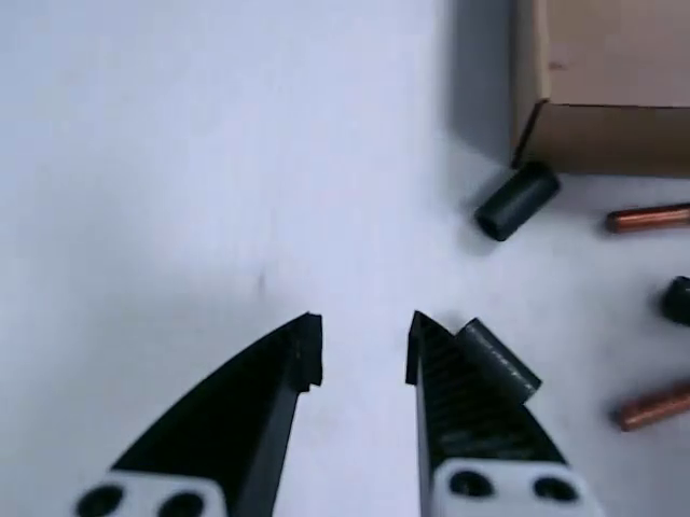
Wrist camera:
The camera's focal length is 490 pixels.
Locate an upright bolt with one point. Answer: not visible
Point (322, 120) or the loose black sleeve at (498, 359), which one's closer? Answer: loose black sleeve at (498, 359)
